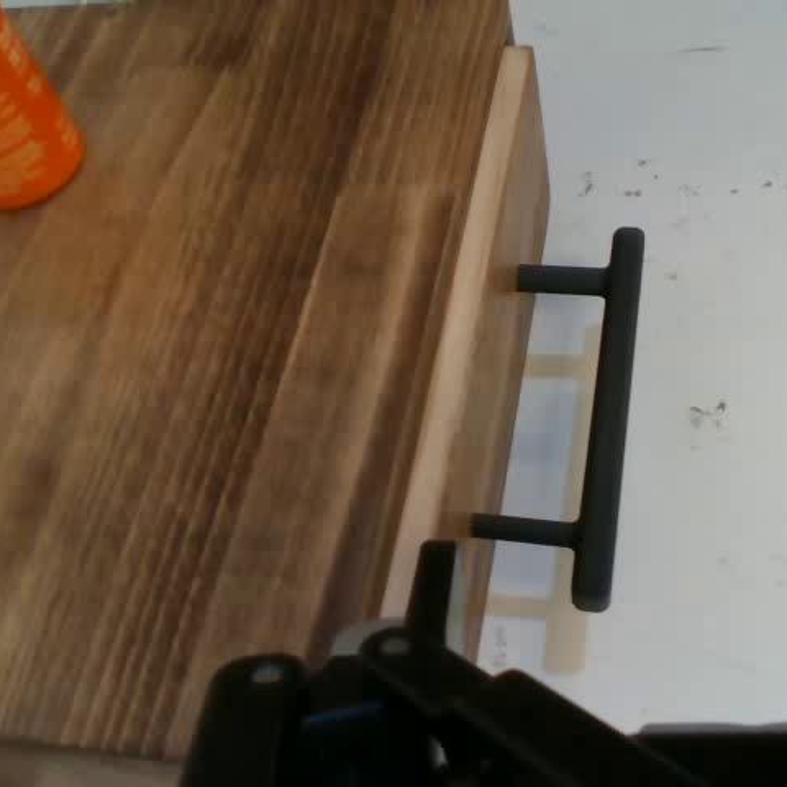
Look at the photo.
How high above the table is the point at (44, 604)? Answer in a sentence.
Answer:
Measured up from the table, the point at (44, 604) is at 0.136 meters.
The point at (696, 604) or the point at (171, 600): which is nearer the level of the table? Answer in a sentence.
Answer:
Of the point at (696, 604) and the point at (171, 600), the point at (696, 604) is lower.
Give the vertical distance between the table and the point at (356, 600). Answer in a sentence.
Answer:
Relative to the table, the height of the point at (356, 600) is 0.129 meters.
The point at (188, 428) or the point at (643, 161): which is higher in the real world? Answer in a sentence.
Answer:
Of the point at (188, 428) and the point at (643, 161), the point at (188, 428) is higher.
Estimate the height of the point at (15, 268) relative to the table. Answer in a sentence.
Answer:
Relative to the table, the height of the point at (15, 268) is 0.142 meters.
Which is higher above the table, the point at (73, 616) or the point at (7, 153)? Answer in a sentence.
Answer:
The one that's higher is the point at (7, 153).
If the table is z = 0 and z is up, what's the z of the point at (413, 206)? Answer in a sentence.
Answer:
The point at (413, 206) is 0.138 meters above the table.
